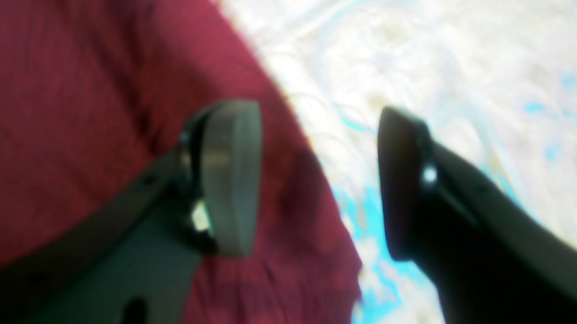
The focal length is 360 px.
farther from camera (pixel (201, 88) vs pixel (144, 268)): Pixel (201, 88)
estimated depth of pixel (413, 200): 3.3 inches
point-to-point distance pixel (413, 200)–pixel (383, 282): 6.4 inches
